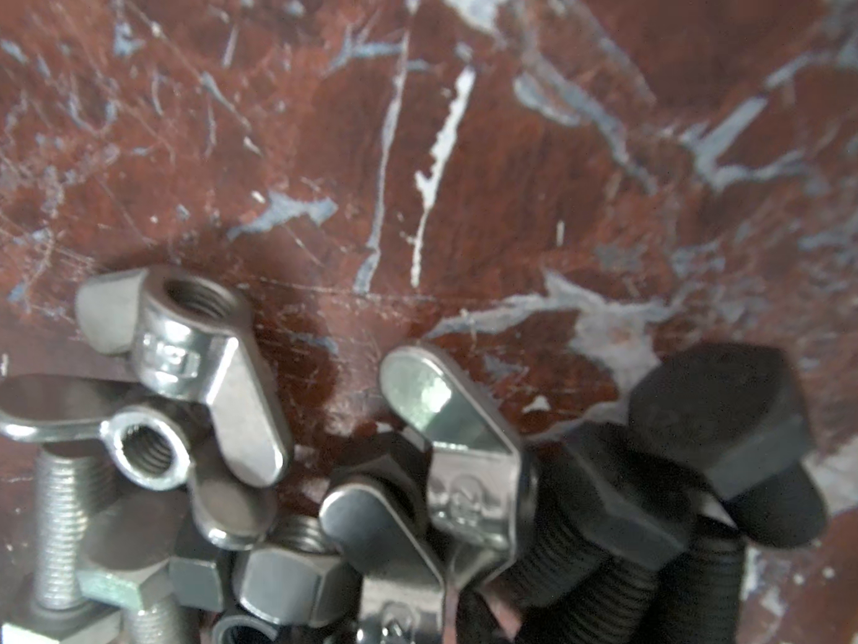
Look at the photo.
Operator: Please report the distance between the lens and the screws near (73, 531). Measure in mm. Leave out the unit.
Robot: 95
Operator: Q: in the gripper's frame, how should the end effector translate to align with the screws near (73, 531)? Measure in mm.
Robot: 72 to the left / 15 up
